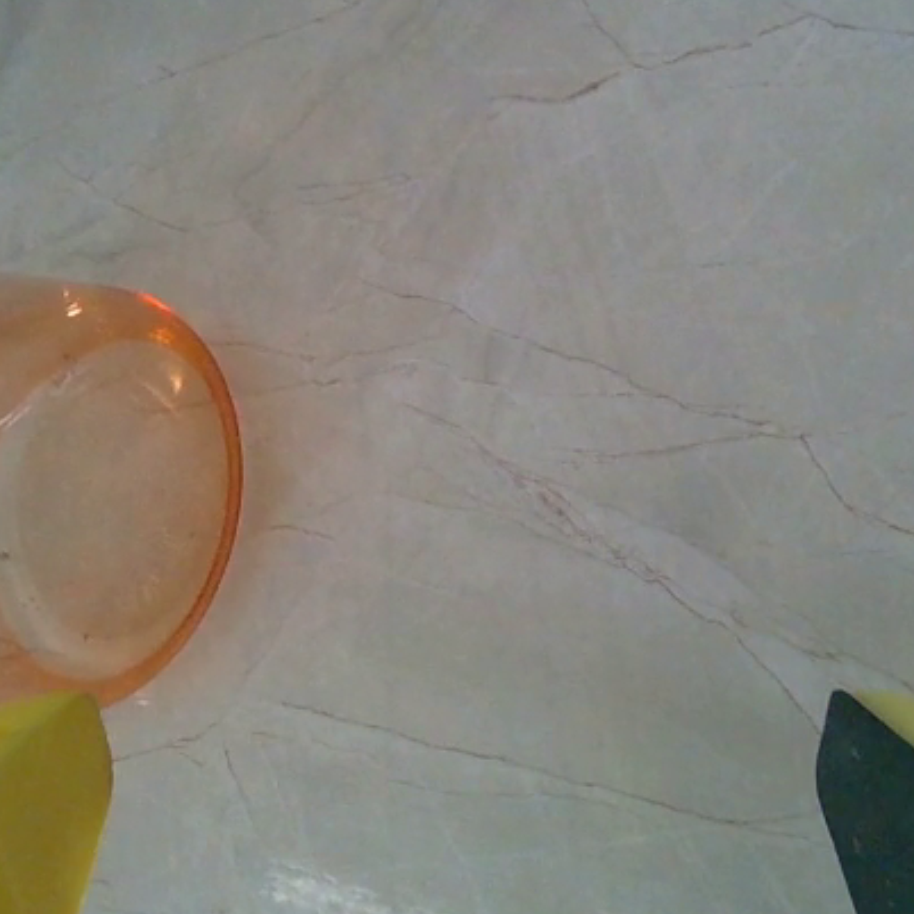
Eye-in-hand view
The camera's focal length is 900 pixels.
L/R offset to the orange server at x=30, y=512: left by 11.5 cm
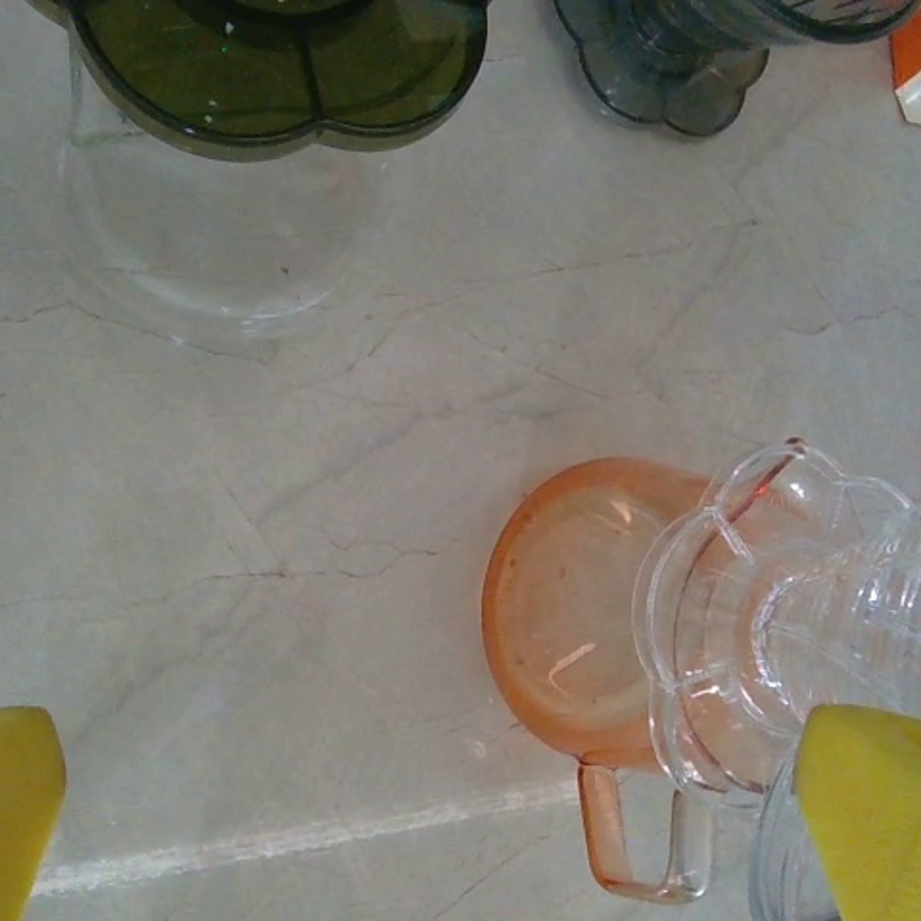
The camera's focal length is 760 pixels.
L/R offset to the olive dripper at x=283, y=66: left by 2.5 cm
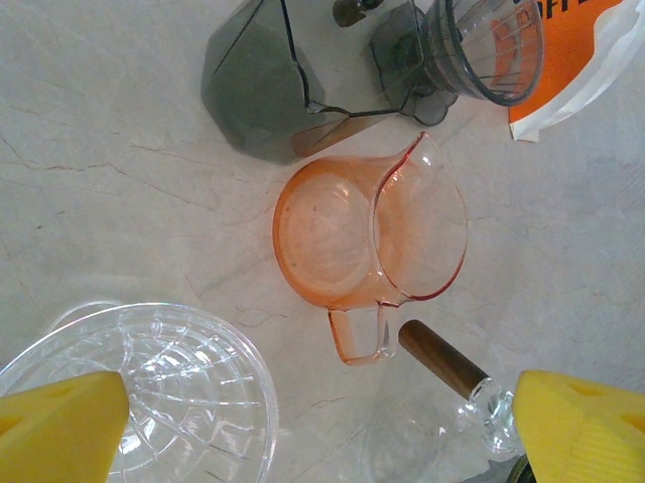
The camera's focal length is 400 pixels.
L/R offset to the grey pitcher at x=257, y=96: left by 2.9 cm
